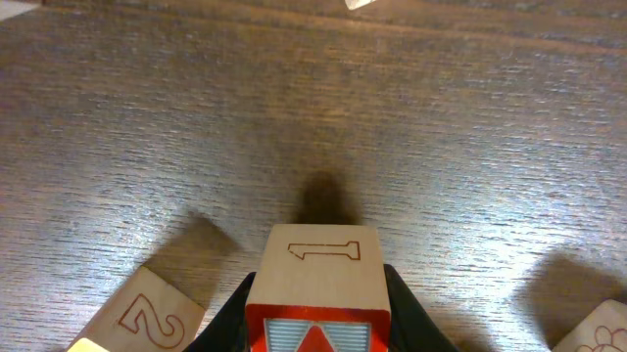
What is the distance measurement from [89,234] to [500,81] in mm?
138

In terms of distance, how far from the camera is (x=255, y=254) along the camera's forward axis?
0.360 feet

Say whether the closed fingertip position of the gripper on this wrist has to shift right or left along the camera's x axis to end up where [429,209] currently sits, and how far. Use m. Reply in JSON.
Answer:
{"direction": "right", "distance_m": 0.037}

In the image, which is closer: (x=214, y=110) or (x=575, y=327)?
(x=214, y=110)

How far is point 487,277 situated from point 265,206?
0.261ft

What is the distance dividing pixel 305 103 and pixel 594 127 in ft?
0.266

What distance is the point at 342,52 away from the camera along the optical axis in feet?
0.274

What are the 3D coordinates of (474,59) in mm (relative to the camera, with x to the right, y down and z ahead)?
(42, -31, 83)

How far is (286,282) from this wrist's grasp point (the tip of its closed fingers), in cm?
1.9

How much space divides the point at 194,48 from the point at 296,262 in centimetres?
6.4

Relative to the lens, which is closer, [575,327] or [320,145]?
[320,145]

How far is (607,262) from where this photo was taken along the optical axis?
0.343ft

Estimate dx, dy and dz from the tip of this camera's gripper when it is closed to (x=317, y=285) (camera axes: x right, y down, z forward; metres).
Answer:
(0.002, -0.007, -0.017)

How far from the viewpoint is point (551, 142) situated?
0.296ft

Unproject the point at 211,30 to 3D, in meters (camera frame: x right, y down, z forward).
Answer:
(-0.027, -0.038, 0.083)

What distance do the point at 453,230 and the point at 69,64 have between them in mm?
124

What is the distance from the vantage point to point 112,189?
4.04 inches

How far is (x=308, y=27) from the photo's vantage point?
8.2 cm

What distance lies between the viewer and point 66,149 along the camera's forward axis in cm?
9.8

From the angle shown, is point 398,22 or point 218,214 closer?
point 398,22

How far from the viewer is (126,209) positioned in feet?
0.345

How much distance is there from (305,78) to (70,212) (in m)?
0.091

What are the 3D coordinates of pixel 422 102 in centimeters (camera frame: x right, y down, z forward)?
(3.0, -2.1, 8.8)

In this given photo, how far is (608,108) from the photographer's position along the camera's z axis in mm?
86

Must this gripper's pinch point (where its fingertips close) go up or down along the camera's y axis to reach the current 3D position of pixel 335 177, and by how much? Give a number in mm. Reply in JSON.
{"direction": "up", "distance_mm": 33}
